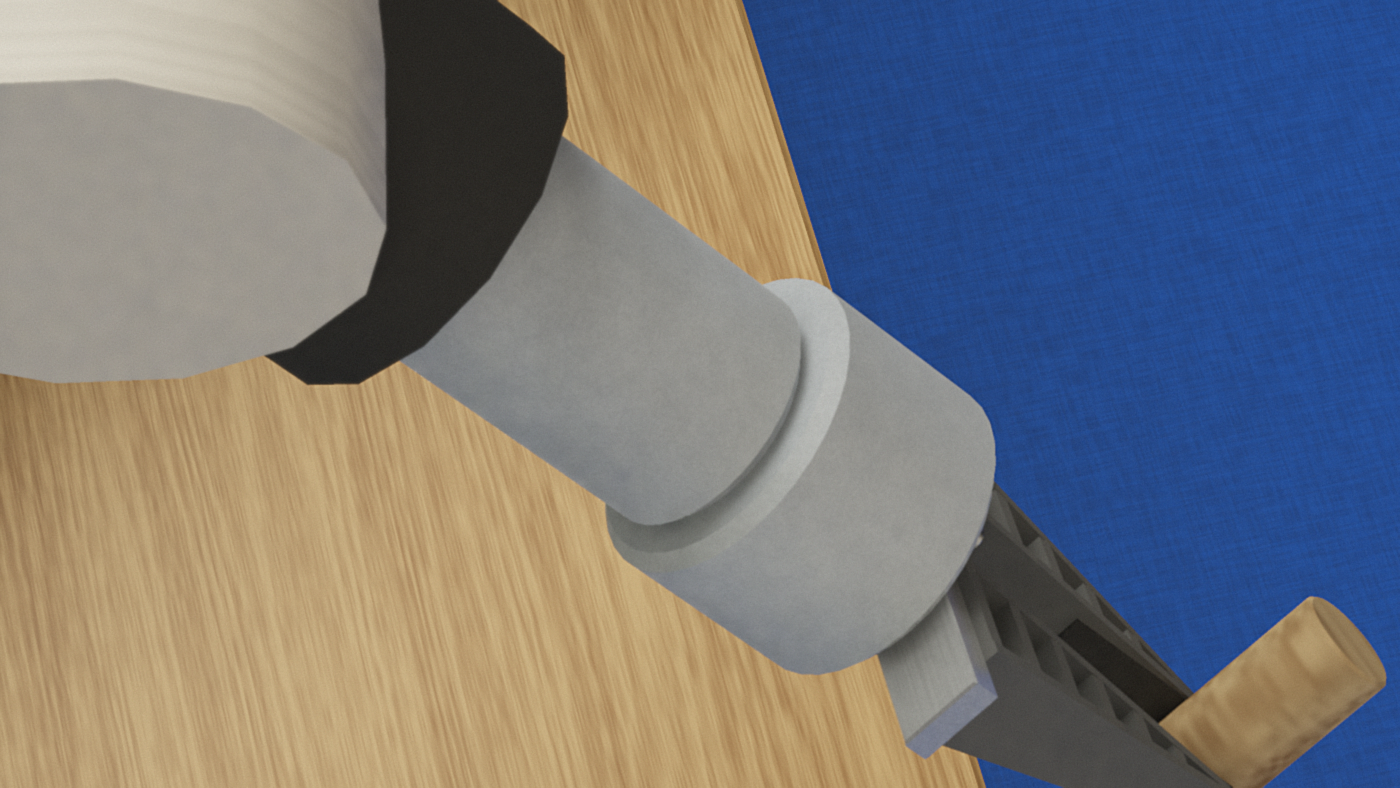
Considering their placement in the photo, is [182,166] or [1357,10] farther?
[1357,10]

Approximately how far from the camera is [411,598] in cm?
96.1

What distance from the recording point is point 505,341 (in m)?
0.710

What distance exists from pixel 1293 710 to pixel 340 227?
9.16 inches

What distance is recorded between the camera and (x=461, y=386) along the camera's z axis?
2.364ft

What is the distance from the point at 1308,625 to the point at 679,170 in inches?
10.12

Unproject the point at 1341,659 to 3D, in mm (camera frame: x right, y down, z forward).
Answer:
(117, 48, 801)

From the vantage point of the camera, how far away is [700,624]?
0.959 meters

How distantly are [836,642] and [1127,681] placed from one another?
3.51 inches

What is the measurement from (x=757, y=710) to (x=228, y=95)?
13.70 inches

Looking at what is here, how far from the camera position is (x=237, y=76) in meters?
0.631

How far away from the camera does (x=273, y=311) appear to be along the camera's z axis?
0.682m

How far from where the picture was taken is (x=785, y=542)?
737 mm

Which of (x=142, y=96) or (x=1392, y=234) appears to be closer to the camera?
(x=142, y=96)

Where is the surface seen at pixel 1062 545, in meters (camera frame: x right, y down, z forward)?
(0.145, 0.061, 1.768)

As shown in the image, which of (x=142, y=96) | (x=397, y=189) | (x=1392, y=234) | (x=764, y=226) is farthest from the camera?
(x=1392, y=234)

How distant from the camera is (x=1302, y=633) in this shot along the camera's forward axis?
804mm

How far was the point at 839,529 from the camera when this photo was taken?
73.8cm

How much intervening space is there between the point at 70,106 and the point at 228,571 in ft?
1.135

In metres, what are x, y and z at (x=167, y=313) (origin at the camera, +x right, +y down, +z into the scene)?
(-0.082, -0.012, 0.681)

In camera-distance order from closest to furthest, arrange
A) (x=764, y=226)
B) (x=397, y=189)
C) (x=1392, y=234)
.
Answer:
(x=397, y=189) → (x=764, y=226) → (x=1392, y=234)

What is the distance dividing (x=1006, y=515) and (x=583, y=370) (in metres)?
0.121

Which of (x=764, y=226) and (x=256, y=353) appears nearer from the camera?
(x=256, y=353)
